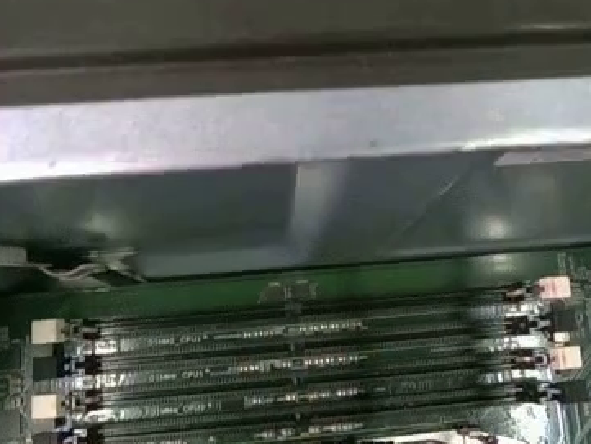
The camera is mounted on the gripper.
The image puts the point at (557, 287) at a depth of 19cm.
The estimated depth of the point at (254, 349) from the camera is 20cm.
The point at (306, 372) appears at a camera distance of 20cm.
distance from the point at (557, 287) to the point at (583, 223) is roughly 3cm
